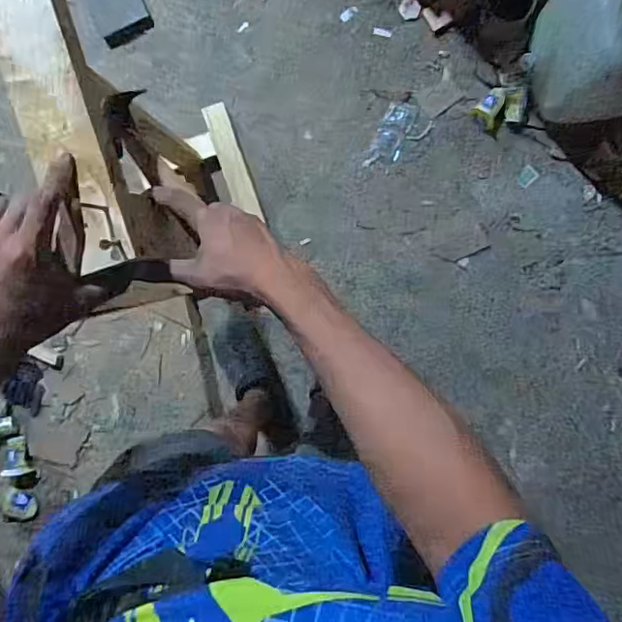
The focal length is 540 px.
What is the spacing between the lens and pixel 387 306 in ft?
4.599

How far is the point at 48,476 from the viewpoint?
1480 millimetres

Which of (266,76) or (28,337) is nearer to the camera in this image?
(28,337)

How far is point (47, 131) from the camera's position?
1.381ft

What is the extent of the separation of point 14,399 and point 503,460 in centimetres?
127.5

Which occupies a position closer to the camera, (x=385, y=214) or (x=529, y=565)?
(x=529, y=565)

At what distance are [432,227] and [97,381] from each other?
97.7 cm

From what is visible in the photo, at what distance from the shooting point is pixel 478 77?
134.2 centimetres

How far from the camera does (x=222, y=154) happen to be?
1.369 m

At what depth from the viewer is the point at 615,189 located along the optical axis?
52.30 inches

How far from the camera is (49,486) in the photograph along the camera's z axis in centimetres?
147.8

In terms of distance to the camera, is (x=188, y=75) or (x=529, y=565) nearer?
(x=529, y=565)

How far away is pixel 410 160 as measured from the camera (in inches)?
54.94

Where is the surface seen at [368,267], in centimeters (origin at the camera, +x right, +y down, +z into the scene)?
(15.2, -11.6, 139.4)

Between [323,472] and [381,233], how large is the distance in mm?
906

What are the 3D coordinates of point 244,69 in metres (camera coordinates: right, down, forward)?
(-0.177, -0.649, 1.390)

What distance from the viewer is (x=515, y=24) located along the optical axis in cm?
129.2

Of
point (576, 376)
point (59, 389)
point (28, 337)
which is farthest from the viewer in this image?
point (59, 389)

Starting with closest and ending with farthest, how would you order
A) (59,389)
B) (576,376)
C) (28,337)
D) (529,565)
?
(529,565), (28,337), (576,376), (59,389)

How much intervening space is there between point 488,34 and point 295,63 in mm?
515

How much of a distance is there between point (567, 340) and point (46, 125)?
1267 millimetres

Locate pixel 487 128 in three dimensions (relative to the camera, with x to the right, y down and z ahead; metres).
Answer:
(0.464, -0.480, 1.349)

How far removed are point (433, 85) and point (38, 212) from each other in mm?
1224
